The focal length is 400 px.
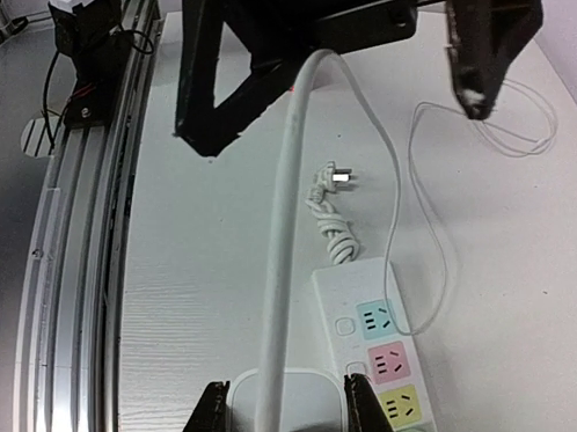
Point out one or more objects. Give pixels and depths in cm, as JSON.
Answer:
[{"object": "plug", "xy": [277, 411], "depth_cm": 8.2}, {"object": "strip", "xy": [355, 307], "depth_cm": 35.5}]

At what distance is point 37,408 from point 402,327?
36.2cm

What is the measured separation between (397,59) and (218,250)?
40.4cm

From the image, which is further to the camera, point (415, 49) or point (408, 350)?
point (415, 49)

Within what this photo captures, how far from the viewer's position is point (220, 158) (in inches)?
18.37

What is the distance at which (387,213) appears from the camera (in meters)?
0.44

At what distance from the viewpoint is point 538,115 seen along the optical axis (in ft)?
1.76

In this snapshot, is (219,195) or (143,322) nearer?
(143,322)

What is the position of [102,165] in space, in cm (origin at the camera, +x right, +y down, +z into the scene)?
(-22.5, -6.0, 44.5)

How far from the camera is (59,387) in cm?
32.1

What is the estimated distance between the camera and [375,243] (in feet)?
1.38

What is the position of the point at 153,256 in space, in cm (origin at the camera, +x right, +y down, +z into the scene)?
(-14.2, 4.4, 40.4)

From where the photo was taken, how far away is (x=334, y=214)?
1.370 ft

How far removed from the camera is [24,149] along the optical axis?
45.3 cm

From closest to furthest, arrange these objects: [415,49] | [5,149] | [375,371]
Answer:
[375,371] → [5,149] → [415,49]

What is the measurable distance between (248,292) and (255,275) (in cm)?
2.0

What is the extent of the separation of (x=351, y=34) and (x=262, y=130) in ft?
1.14

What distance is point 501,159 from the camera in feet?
1.60
